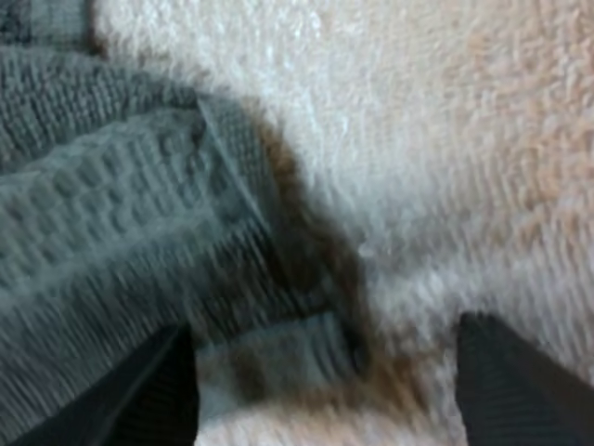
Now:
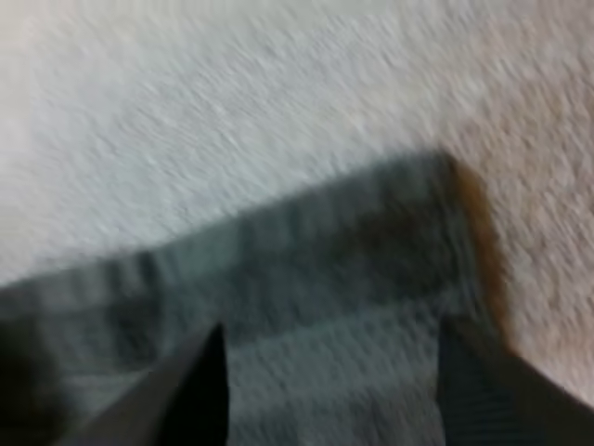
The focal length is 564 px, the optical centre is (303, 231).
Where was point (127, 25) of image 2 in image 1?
out of view
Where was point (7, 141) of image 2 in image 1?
out of view
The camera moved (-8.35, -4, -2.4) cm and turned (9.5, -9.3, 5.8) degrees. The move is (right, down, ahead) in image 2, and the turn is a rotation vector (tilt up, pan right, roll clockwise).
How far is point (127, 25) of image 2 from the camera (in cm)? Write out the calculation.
In image 1: out of view, so can't triangulate
Depth by eye ≈ 22.5 cm
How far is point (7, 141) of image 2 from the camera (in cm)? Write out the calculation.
In image 1: out of view, so can't triangulate
Depth by eye ≈ 26.4 cm
